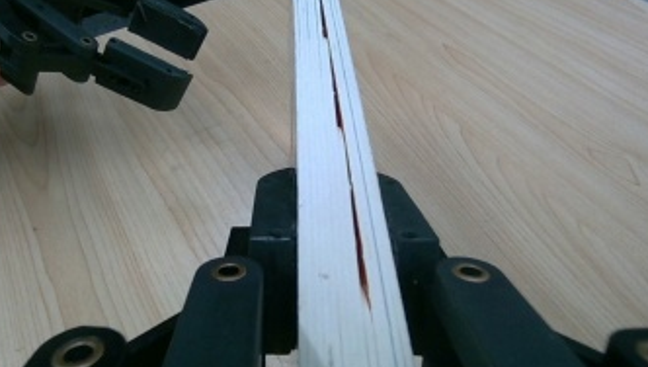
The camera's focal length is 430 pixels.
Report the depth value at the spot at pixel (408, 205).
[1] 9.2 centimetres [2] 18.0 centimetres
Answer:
[1] 9.2 centimetres
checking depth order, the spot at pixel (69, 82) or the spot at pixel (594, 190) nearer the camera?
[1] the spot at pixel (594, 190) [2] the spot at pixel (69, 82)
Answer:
[1] the spot at pixel (594, 190)
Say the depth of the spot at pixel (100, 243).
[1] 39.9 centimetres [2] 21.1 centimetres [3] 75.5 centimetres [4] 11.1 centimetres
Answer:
[2] 21.1 centimetres
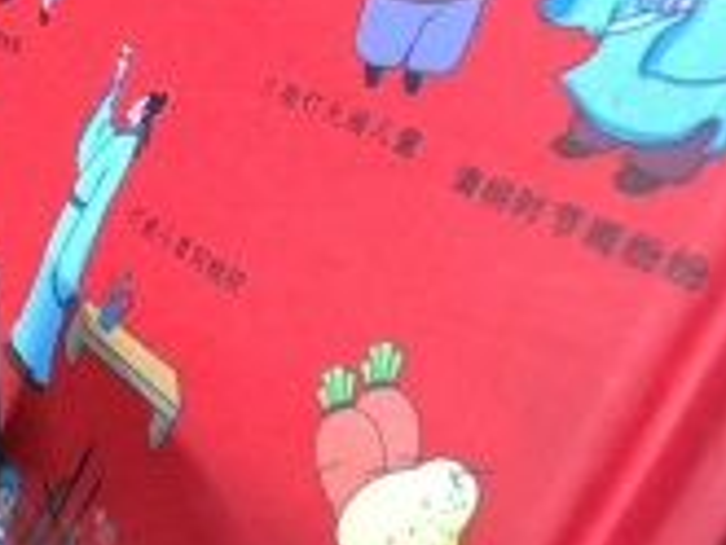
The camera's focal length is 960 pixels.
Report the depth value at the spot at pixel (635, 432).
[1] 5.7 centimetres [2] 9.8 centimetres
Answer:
[1] 5.7 centimetres
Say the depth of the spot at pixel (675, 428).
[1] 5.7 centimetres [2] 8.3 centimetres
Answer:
[1] 5.7 centimetres
